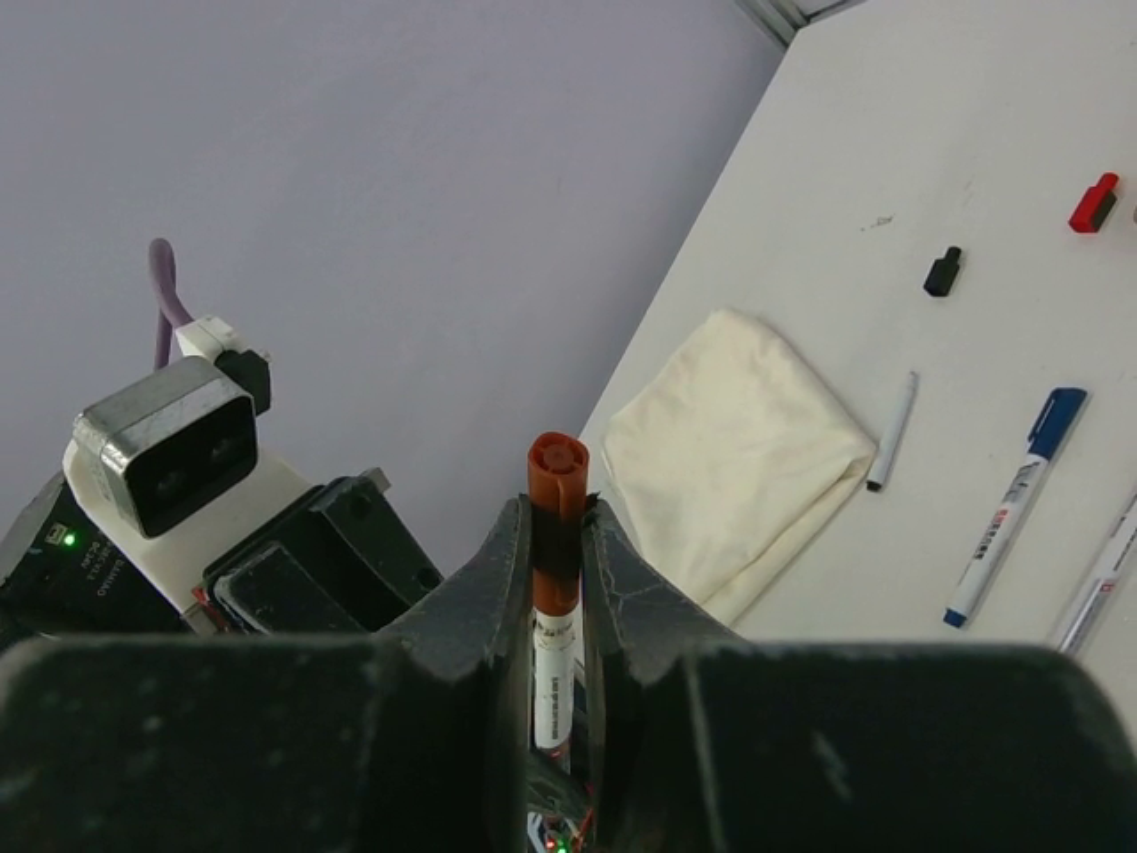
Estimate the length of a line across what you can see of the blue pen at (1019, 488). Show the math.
Actual span ~ 13.9 cm
Endpoints: (950, 624), (1072, 388)
Apparent span = sqrt((1072 - 950)**2 + (624 - 388)**2) = 266 px
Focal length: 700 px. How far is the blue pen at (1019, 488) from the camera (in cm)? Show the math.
Distance = focal length * actual span / apparent span = 700 * 13.9 / 266 = 36.6 cm
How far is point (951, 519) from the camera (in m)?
0.388
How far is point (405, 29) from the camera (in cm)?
66.4
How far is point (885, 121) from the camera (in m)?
0.585
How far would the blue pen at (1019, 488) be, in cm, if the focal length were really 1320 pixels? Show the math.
Distance = focal length * actual span / apparent span = 1320 * 13.9 / 266 = 69.0 cm
